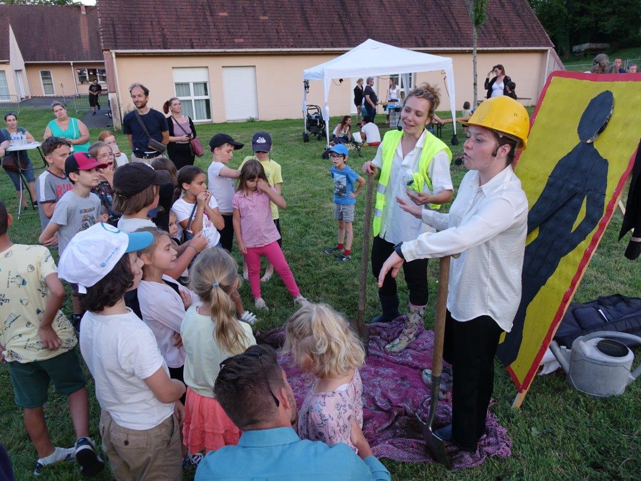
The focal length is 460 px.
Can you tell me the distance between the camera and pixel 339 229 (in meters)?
6.63

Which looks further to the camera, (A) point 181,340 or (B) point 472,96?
(B) point 472,96

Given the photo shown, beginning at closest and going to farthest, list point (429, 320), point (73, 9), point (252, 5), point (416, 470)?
point (416, 470) → point (429, 320) → point (252, 5) → point (73, 9)

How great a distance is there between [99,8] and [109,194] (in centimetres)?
1833

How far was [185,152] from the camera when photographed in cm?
742

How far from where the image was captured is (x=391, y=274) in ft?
8.42

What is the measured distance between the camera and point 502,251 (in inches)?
101

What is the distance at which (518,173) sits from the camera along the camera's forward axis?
4122mm

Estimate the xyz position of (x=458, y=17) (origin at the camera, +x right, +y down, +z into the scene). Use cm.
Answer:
(698, -1125, 2311)

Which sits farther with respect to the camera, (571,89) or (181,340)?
(571,89)

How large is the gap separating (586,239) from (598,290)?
2.35 m

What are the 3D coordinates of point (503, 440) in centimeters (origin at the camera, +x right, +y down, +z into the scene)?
(123, 134, 307)

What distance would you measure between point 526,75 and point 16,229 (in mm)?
24021

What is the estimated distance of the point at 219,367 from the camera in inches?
106

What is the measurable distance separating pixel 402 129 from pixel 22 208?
805 centimetres

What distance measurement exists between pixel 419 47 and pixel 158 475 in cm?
2262

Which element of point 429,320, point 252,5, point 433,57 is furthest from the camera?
point 252,5

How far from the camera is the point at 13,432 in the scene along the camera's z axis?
11.1 ft

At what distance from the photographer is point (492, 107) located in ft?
8.03

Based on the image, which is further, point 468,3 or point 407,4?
point 407,4

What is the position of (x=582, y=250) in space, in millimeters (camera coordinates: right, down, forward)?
(1760, 68, 3070)

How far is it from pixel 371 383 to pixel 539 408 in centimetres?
126

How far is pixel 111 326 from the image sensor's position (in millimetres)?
2211
